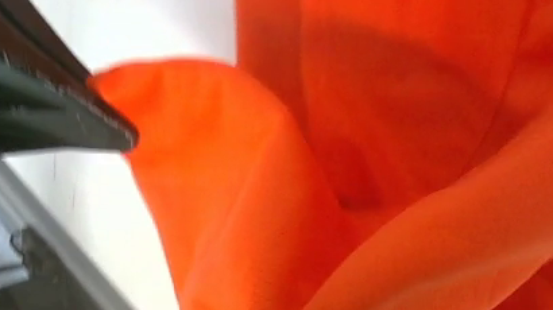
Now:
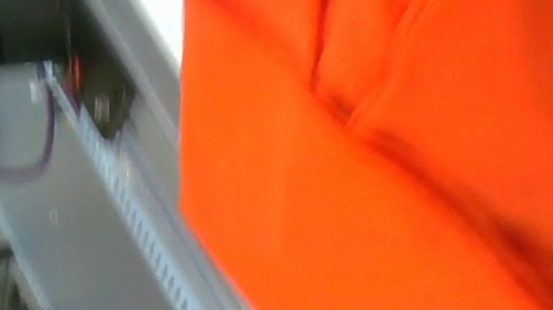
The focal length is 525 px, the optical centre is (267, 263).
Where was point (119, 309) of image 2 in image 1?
out of view
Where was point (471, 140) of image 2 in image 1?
out of view
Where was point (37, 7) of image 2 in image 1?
[45, 292]
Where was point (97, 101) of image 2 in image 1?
out of view
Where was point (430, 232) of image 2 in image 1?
out of view
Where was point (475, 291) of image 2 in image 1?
out of view
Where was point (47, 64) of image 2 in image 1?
out of view
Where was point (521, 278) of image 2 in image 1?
out of view
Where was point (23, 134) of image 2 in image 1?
out of view
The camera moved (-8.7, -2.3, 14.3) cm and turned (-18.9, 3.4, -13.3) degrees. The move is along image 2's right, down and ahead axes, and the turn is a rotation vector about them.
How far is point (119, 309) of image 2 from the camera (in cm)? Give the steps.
Match in image 1: out of view, so can't triangulate
Depth ~ 53.5 cm
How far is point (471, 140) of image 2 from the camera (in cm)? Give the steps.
Match in image 1: out of view, so can't triangulate
Depth ~ 20.0 cm
